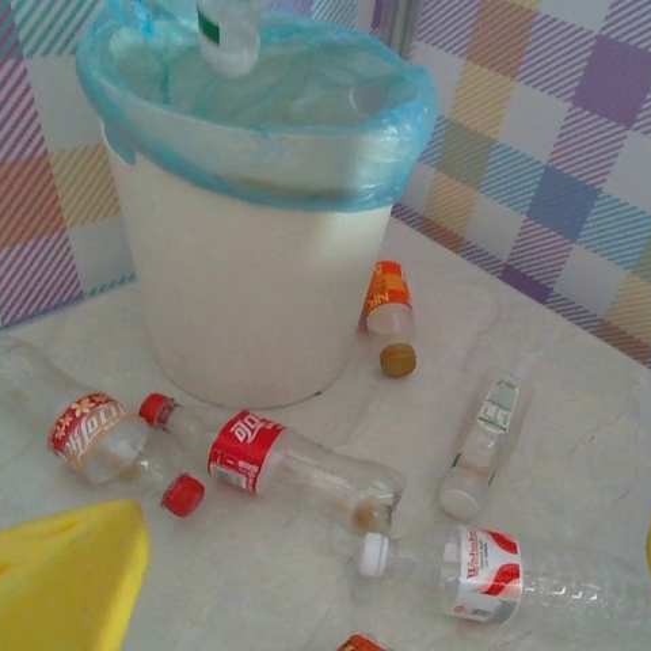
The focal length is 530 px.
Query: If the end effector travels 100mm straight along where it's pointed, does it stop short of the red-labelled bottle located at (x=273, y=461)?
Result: yes
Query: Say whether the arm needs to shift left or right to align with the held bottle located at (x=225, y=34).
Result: left
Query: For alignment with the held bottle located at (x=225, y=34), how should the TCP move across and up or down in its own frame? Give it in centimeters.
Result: left: 13.2cm, up: 9.7cm
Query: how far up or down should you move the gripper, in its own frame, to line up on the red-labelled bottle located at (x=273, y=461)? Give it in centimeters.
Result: down: 22.3cm
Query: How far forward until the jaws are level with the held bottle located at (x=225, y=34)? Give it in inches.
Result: approx. 16.0in
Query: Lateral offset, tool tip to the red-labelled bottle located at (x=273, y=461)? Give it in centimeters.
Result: left: 10.0cm
